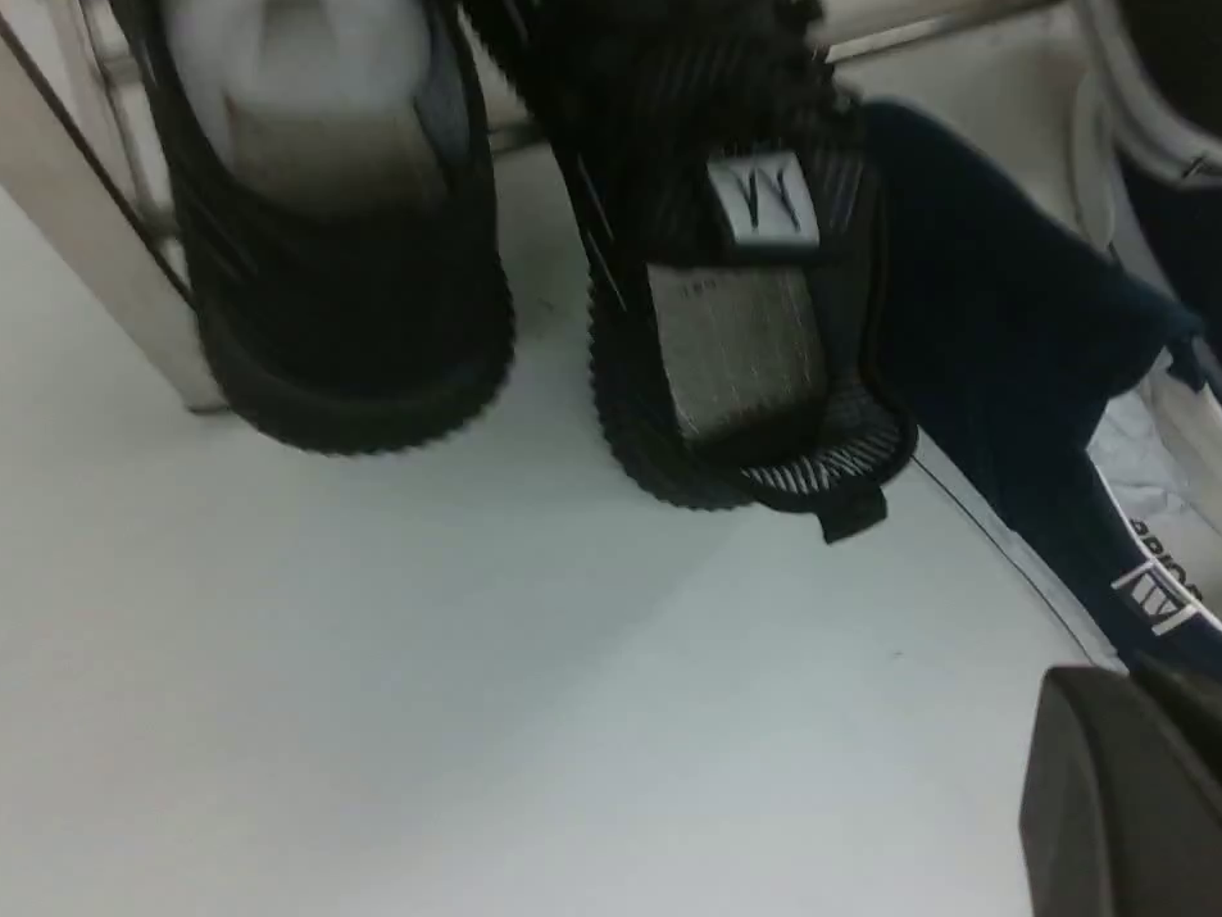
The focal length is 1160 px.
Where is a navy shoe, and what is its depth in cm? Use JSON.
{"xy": [1041, 361], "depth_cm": 37.8}
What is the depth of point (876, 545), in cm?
44.7
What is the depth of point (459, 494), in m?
0.431
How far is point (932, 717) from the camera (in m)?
0.419
